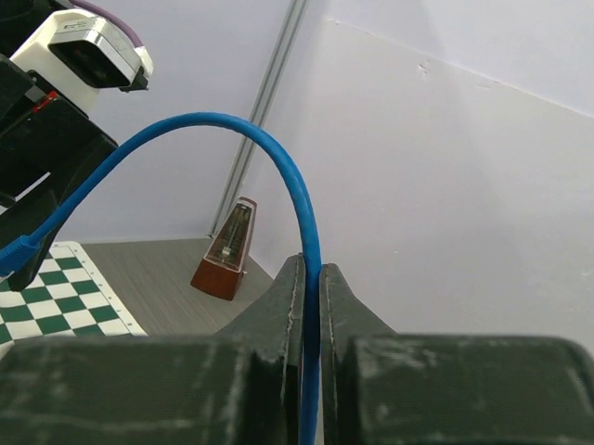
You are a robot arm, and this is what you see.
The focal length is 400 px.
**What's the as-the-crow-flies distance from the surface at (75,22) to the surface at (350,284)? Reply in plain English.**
approx 26.8 inches

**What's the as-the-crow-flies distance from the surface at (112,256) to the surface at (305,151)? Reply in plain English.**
approx 18.3 inches

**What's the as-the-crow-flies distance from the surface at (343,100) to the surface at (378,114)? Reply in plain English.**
approx 3.8 inches

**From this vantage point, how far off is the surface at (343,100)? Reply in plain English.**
The surface at (343,100) sits about 33.7 inches away.

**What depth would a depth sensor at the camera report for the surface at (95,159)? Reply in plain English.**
It's 12.2 inches away.

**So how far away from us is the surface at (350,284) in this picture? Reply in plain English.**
Approximately 33.3 inches.

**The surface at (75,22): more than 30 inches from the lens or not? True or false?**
False.

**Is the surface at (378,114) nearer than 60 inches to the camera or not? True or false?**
True.

